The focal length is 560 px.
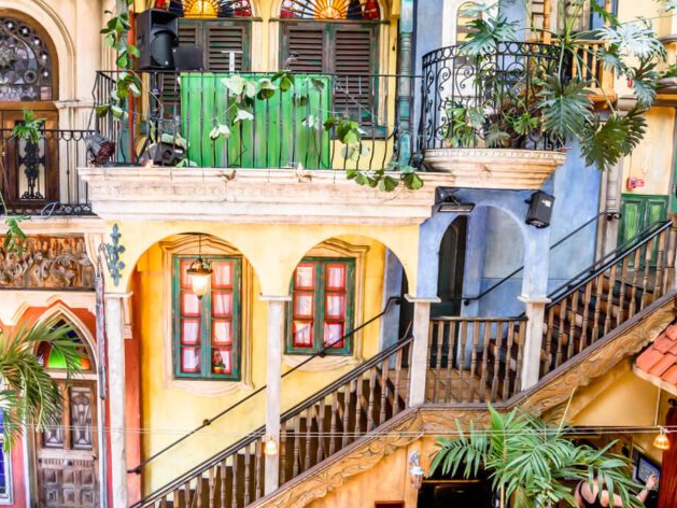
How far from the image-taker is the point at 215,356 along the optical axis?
28.9ft

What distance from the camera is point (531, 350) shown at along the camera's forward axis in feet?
23.6

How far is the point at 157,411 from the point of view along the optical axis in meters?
8.73

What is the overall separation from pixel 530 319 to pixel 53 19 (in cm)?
768

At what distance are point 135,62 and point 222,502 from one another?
227 inches

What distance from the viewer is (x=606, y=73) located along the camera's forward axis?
863 cm

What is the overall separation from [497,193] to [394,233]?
131 centimetres

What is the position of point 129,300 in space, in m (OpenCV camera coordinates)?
(-3.13, 0.70, 8.13)

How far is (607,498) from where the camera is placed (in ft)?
19.2

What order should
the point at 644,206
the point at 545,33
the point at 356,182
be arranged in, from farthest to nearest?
1. the point at 644,206
2. the point at 545,33
3. the point at 356,182

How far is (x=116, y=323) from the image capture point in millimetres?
6630

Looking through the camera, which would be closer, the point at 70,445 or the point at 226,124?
the point at 226,124

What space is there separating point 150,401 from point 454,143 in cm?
595

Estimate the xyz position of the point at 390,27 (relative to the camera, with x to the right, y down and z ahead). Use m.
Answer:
(0.75, -3.39, 8.48)

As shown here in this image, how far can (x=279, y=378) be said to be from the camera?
6.98 metres

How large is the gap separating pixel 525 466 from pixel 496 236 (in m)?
4.10

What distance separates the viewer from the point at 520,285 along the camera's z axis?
369 inches

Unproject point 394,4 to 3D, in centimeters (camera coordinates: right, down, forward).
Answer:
(80, -368, 837)

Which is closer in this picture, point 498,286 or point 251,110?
point 251,110

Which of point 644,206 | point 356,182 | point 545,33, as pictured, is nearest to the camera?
point 356,182

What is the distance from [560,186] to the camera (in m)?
9.14

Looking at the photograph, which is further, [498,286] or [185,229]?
[498,286]

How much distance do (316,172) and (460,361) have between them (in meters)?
2.91
